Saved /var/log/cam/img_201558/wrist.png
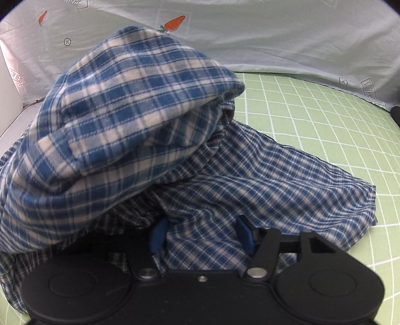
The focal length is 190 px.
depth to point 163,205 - 4.8 inches
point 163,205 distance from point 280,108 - 10.4 inches
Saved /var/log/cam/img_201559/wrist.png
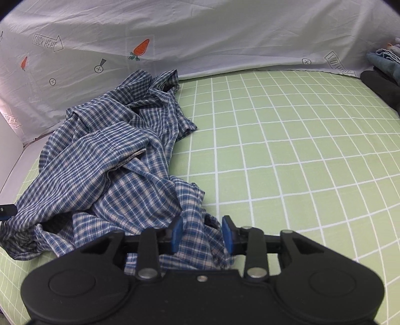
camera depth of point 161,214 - 7.0 inches
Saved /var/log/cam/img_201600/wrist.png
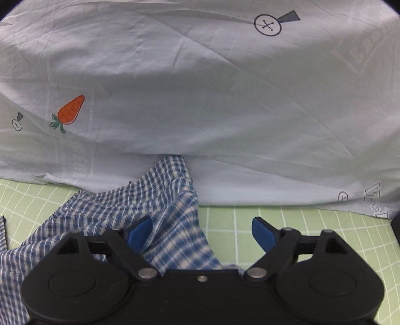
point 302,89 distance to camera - 7.4 inches
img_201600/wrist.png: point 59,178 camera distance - 10.3 inches
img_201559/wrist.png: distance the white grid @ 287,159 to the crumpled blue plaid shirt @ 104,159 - 9.1 inches
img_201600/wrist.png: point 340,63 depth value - 6.0 inches
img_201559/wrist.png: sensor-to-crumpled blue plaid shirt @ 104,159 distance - 7.6 inches
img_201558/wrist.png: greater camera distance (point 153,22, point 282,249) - Point 153,22
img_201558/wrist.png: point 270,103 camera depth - 11.6 inches
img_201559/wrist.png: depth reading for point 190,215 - 6.7 inches
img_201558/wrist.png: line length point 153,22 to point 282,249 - 19.2 inches
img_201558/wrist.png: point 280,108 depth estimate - 11.3 inches
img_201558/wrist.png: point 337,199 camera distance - 5.1 inches
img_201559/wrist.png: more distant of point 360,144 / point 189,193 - Point 360,144
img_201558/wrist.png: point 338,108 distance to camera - 11.6 inches
